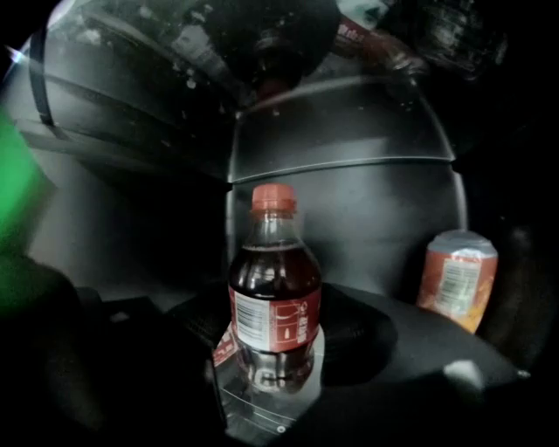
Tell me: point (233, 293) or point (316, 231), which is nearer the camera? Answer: Point (233, 293).
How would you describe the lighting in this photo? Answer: Dim, with deep shadows
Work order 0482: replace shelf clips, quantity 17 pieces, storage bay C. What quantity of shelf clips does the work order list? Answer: The work order lists 17 pieces.
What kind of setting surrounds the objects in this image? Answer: They are in a dark space with black and grey surfaces.
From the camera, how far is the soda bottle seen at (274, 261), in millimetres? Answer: Approximately 71 mm.
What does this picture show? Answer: A bottle of dark liquid with a red cap and red label stands in a dark space, with an orange can off to the right and other items in the shadows.
